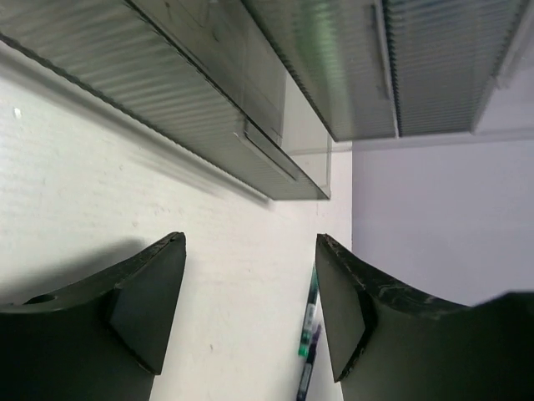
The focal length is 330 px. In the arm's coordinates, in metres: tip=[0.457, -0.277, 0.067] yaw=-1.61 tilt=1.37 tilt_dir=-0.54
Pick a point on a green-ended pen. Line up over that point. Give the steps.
Green-ended pen: at (310, 321)
Where the gripper would land: (158, 241)
Error right in the image ≈ 0.259 m
Error up in the image ≈ -0.086 m
Image right, in the arm's axes = (cos(yaw), sin(yaw)) = (cos(-1.61), sin(-1.61)) = (-0.039, -0.999)
Image up, in the arm's axes = (-sin(yaw), cos(yaw)) = (0.999, -0.039)
Move = error right · image right + error up · image up = 0.259 · (-0.039, -0.999) + (-0.086) · (0.999, -0.039) = (-0.096, -0.255) m
New position = tip + move = (0.457, -0.277) + (-0.096, -0.255) = (0.361, -0.532) m
Distance to move = √((-0.096)² + (-0.255)²) = 0.272 m
Lined up before moving (within 0.02 m)? 0.272 ≥ 0.02, so no
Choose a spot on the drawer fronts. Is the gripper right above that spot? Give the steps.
Drawer fronts: at (209, 100)
Where the gripper would land: (158, 241)
Error right in the image ≈ -0.031 m (measured in the arm's xy plane; from this camera angle, the point appears right of the landing spot)
Error up in the image ≈ 0.054 m
Image right, in the arm's axes = (cos(yaw), sin(yaw)) = (cos(-1.61), sin(-1.61)) = (-0.039, -0.999)
Image up, in the arm's axes = (-sin(yaw), cos(yaw)) = (0.999, -0.039)
Move = error right · image right + error up · image up = -0.031 · (-0.039, -0.999) + 0.054 · (0.999, -0.039) = (0.055, 0.029) m
New position = tip + move = (0.457, -0.277) + (0.055, 0.029) = (0.512, -0.248) m
Distance to move = √(0.055² + 0.029²) = 0.062 m
Lined up (within 0.02 m)? 0.062 ≥ 0.02, so no
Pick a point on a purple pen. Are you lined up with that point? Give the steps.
Purple pen: at (308, 368)
Where the gripper would land: (158, 241)
Error right in the image ≈ 0.262 m
Error up in the image ≈ -0.140 m
Image right, in the arm's axes = (cos(yaw), sin(yaw)) = (cos(-1.61), sin(-1.61)) = (-0.039, -0.999)
Image up, in the arm's axes = (-sin(yaw), cos(yaw)) = (0.999, -0.039)
Move = error right · image right + error up · image up = 0.262 · (-0.039, -0.999) + (-0.140) · (0.999, -0.039) = (-0.150, -0.256) m
New position = tip + move = (0.457, -0.277) + (-0.150, -0.256) = (0.307, -0.533) m
Distance to move = √((-0.150)² + (-0.256)²) = 0.297 m
Lined up (within 0.02 m)? 0.297 ≥ 0.02, so no
